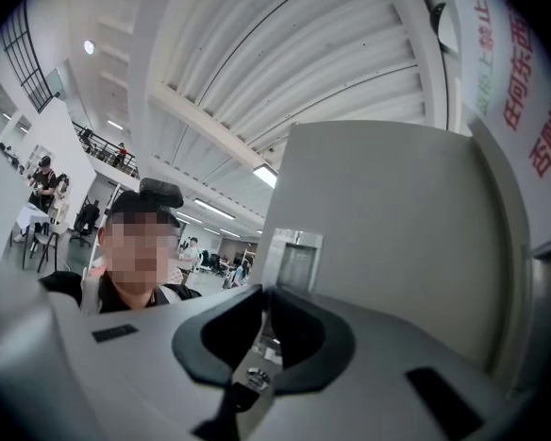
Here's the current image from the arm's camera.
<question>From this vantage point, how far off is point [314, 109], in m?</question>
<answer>1.049</answer>
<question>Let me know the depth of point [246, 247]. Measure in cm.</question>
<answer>435.6</answer>
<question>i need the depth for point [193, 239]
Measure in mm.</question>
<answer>3913</answer>
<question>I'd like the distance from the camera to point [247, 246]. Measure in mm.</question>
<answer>4373</answer>
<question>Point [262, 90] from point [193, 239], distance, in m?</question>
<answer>4.117</answer>
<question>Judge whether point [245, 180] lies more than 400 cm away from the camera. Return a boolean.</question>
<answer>false</answer>
